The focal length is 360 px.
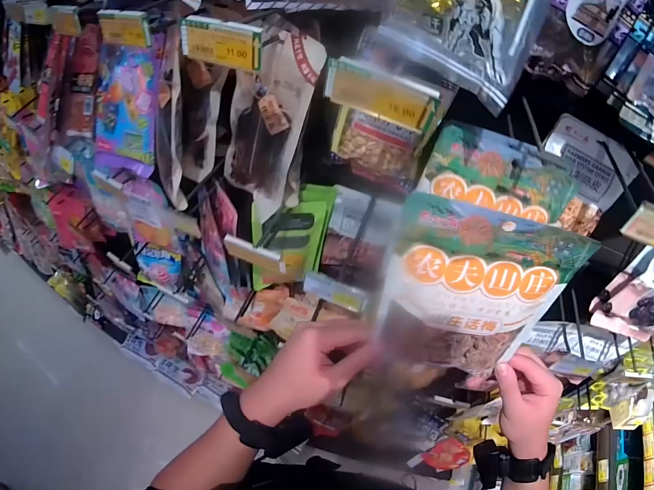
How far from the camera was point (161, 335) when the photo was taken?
131.2cm

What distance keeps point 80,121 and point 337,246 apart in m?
0.575

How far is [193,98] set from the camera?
496mm

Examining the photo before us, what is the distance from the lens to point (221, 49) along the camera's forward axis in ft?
0.901

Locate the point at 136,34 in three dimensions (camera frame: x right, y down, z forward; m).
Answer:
(-0.217, -0.210, 0.301)

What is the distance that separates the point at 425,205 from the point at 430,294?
87mm

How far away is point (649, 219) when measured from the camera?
0.754ft

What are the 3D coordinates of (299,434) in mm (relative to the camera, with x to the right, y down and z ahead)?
(-43, 231, 399)

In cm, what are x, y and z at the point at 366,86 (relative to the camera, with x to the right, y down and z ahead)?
(2.7, -12.0, 25.6)

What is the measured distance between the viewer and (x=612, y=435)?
35.46 inches

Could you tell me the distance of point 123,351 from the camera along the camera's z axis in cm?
146.5

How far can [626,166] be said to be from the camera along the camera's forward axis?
1.285ft

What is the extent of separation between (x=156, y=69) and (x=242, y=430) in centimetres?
49.4

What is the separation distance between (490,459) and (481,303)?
0.814 ft

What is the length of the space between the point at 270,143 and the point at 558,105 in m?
0.403

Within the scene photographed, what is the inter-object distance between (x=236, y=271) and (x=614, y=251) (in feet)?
2.479

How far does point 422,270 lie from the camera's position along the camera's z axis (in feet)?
0.916

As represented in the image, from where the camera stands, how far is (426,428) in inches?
37.92
